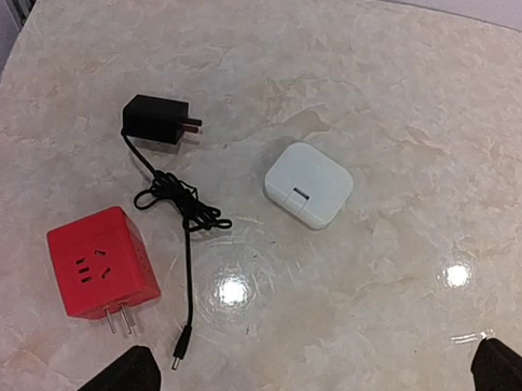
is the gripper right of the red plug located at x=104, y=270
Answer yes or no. Yes.
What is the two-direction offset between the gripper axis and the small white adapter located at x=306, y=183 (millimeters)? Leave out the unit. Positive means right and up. -3, -52
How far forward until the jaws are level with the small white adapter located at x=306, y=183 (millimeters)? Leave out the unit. 215
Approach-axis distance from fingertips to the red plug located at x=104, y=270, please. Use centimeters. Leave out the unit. 10.3
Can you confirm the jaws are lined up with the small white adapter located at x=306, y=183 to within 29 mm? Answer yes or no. No.
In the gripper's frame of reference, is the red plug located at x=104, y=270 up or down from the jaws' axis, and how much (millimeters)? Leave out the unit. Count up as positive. -58
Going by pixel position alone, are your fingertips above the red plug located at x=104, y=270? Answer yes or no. No.
